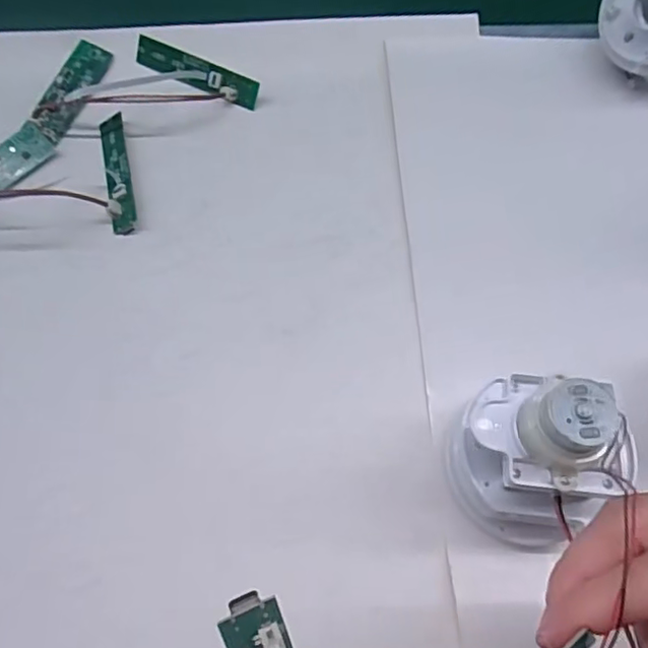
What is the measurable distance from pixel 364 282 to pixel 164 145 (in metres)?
0.15

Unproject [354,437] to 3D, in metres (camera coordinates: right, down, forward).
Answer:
(0.015, 0.055, 0.290)

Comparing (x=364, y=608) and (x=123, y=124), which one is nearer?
(x=364, y=608)

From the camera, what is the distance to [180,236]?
0.33 metres

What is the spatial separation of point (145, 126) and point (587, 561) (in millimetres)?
324

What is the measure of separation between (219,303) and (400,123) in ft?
0.52

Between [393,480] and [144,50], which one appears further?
[144,50]

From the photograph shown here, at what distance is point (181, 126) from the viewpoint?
363mm

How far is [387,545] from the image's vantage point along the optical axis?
0.27 metres

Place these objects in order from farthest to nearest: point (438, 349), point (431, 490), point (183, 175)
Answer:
point (183, 175) > point (438, 349) > point (431, 490)

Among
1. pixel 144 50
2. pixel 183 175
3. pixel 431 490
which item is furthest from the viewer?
pixel 144 50

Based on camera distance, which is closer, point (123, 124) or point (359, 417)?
point (359, 417)

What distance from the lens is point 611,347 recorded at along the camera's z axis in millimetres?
311

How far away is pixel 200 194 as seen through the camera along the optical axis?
1.130 ft

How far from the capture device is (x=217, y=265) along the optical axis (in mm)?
324

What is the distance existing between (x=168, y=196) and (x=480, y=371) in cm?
19.8

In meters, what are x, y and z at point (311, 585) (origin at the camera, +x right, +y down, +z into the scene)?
(-0.006, 0.116, 0.264)

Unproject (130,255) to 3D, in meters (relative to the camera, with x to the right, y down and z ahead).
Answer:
(-0.106, -0.038, 0.327)

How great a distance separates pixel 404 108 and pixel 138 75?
0.17m

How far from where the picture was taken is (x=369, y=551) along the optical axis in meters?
0.27

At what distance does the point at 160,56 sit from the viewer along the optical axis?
0.39 meters

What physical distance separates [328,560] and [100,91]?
313 mm

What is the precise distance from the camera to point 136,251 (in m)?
0.33
